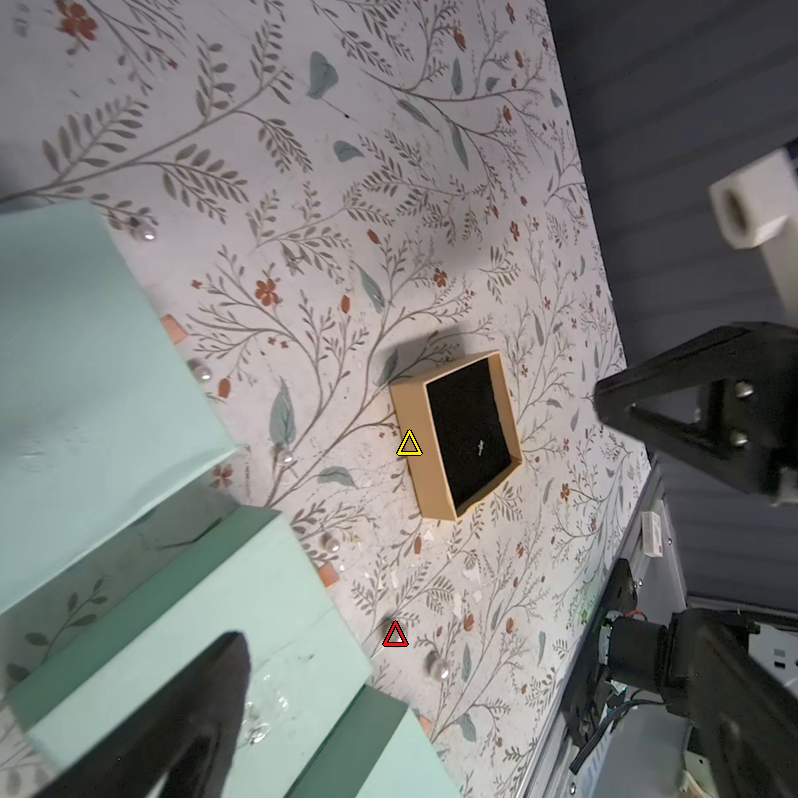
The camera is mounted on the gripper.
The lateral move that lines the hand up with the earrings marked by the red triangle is 4.2 centimetres left.
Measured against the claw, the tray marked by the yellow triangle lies left.
